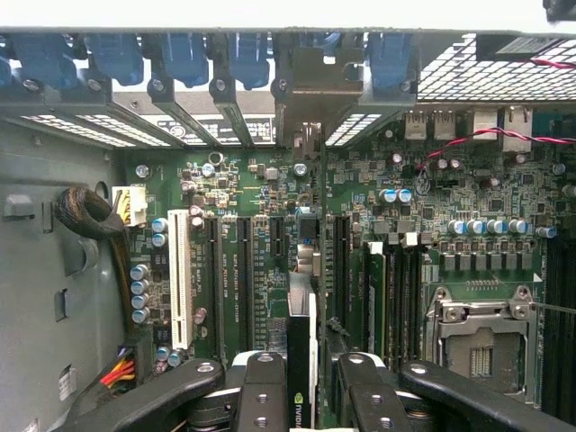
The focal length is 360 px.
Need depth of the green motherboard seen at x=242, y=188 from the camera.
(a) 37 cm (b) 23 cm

b

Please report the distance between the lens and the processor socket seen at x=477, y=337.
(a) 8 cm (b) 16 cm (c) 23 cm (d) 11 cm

c

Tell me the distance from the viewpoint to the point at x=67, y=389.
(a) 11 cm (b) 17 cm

b

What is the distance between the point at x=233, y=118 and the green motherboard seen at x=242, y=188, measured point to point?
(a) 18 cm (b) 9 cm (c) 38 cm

b

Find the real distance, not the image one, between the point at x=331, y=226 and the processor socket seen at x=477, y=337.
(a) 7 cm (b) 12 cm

b

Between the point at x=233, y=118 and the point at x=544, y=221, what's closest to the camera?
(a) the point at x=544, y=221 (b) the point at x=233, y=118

b

